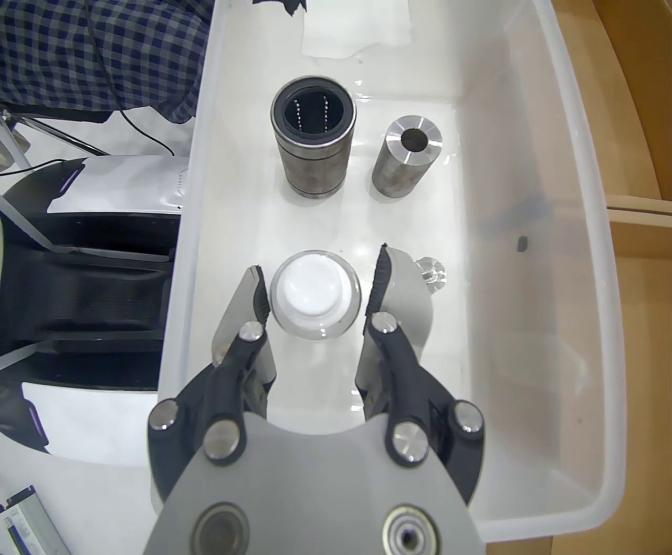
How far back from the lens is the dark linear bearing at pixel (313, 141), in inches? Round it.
around 6 in
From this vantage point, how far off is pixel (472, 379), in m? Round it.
around 0.19 m
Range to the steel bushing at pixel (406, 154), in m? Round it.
around 0.16 m
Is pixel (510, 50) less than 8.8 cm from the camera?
no
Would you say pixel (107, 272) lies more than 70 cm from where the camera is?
no
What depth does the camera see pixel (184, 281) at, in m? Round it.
around 0.11 m
